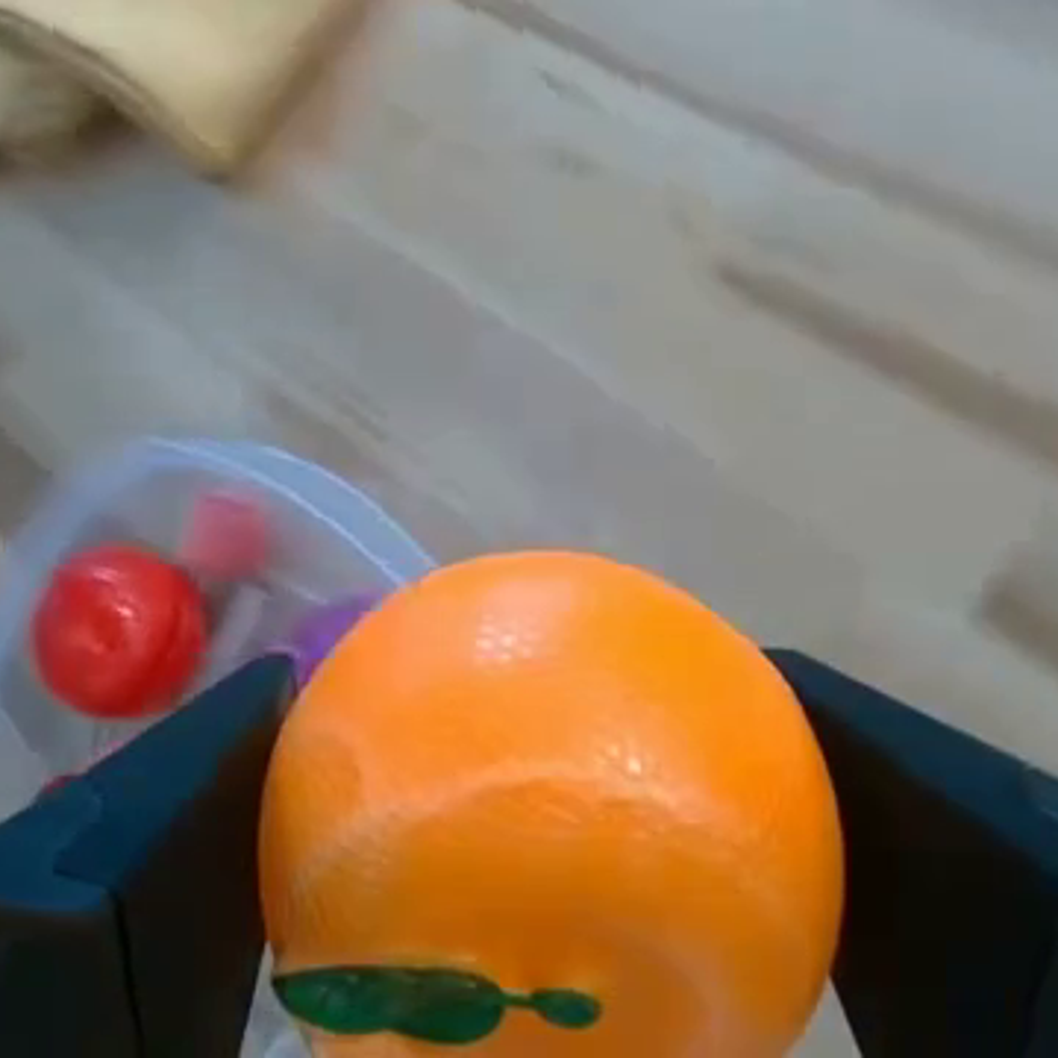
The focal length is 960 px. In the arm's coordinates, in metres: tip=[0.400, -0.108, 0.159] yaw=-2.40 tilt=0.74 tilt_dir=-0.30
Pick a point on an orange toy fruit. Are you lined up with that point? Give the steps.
Orange toy fruit: at (551, 794)
Going straight down, the gripper lands at: (539, 697)
Gap right in the picture ≈ 0.013 m
Gap up in the picture ≈ -0.011 m
Picture right, in the arm's axes = (cos(yaw), sin(yaw)) = (cos(-2.40), sin(-2.40)) = (-0.737, -0.675)
Picture up, in the arm's axes = (-sin(yaw), cos(yaw)) = (0.675, -0.737)
Move = gap right × picture right + gap up × picture up = 0.013 × (-0.737, -0.675) + (-0.011) × (0.675, -0.737) = (-0.017, -0.001) m
Target = tip + move = (0.400, -0.108) + (-0.017, -0.001) = (0.383, -0.109) m
Distance to move = √((-0.017)² + (-0.001)²) = 0.017 m
Lined up (within 0.02 m)? 0.017 < 0.02, so yes
